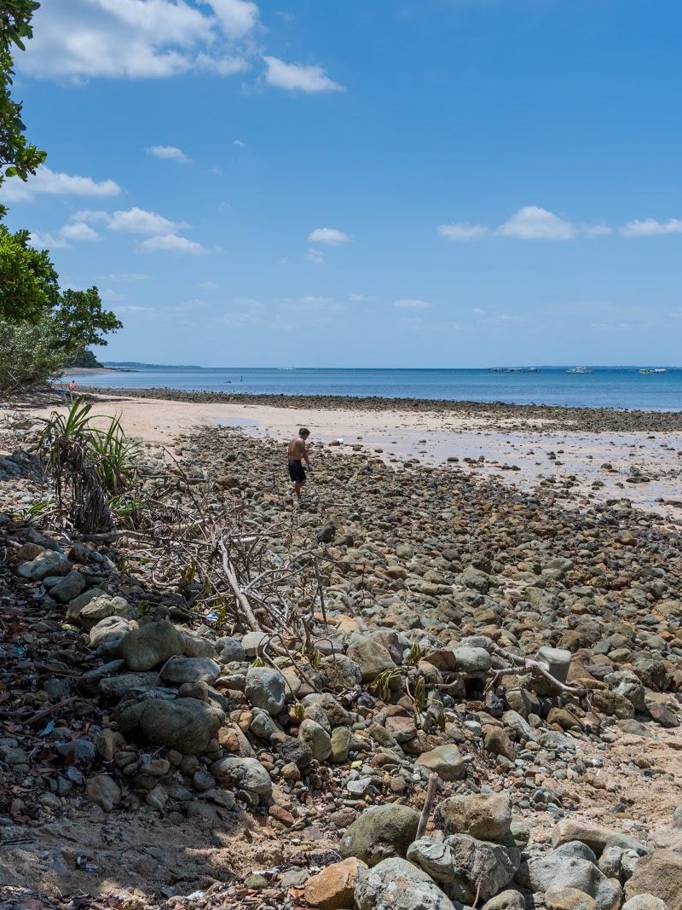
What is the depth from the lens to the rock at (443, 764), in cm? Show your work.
Edges: (415, 762), (464, 762)
Actual size across the line of sight ≈ 31.9 cm
Size in the image = 464 − 415 = 49 px
Focal length ≈ 840 px
Distance = focal length × actual size / size in the image = 840 × 31.9 / 49 = 546.9 cm
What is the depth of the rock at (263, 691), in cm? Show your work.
Edges: (271, 667), (271, 715)
Actual size across the line of sight ≈ 32.3 cm
Size in the image = 715 − 667 = 48 px
Distance = focal length × actual size / size in the image = 840 × 32.3 / 48 = 565.2 cm
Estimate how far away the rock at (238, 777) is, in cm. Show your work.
Edges: (212, 764), (272, 794)
Actual size across the line of sight ≈ 38.9 cm
Size in the image = √((272 − 212)² + (794 − 764)²) = 67 px
Distance = focal length × actual size / size in the image = 840 × 38.9 / 67 = 487.7 cm
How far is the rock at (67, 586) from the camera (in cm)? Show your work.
Edges: (53, 599), (83, 574)
Actual size across the line of sight ≈ 32.8 cm
Size in the image = √((83 − 53)² + (599 − 574)²) = 39 px
Distance = focal length × actual size / size in the image = 840 × 32.8 / 39 = 706.5 cm
